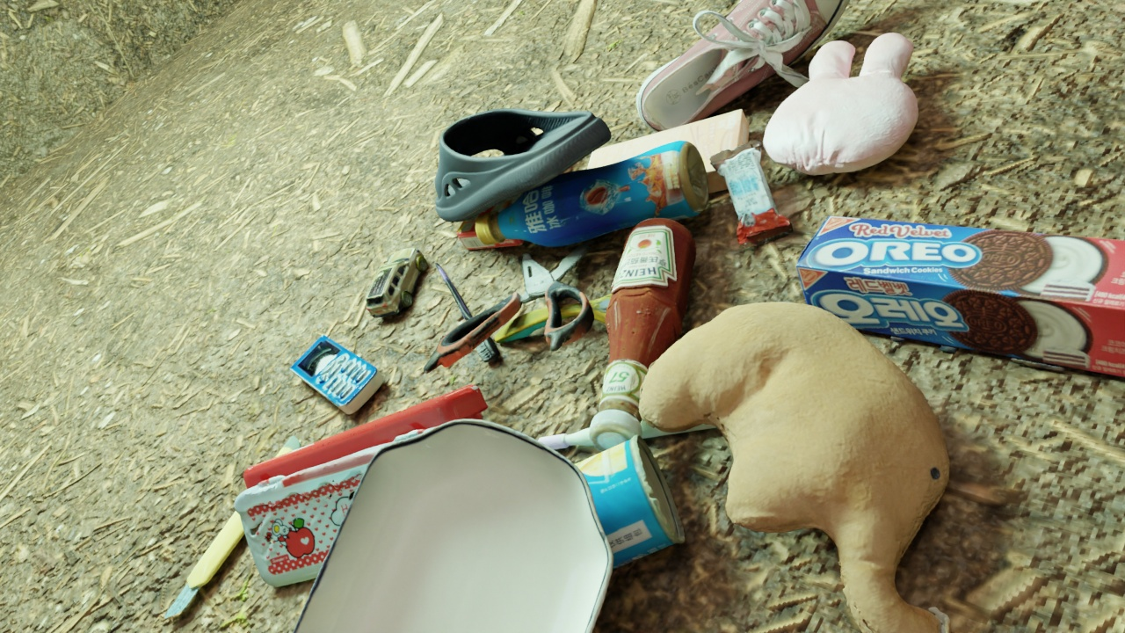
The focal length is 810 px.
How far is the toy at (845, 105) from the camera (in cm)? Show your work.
Edge pixels: (770, 118), (918, 117)
Actual size across the view ≈ 12.3 cm
Apparent size = √((918 - 770)² + (118 - 117)²) = 148 px
Depth = focal length · actual size / apparent size = 810 · 12.3 / 148 = 67.3 cm
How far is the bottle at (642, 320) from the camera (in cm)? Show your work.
Edge pixels: (664, 219), (621, 441)
Actual size across the view ≈ 16.5 cm
Apparent size = √((664 - 621)² + (441 - 219)²) = 226 px
Depth = focal length · actual size / apparent size = 810 · 16.5 / 226 = 59.1 cm
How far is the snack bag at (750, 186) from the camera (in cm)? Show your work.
Edge pixels: (735, 148), (767, 240)
Actual size across the view ≈ 8.0 cm
Apparent size = √((767 - 735)² + (240 - 148)²) = 97 px
Depth = focal length · actual size / apparent size = 810 · 8.0 / 97 = 66.8 cm
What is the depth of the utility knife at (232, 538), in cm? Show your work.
Edge pixels: (299, 441), (168, 618)
Actual size across the view ≈ 18.8 cm
Apparent size = √((299 - 168)² + (618 - 441)²) = 220 px
Depth = focal length · actual size / apparent size = 810 · 18.8 / 220 = 69.2 cm
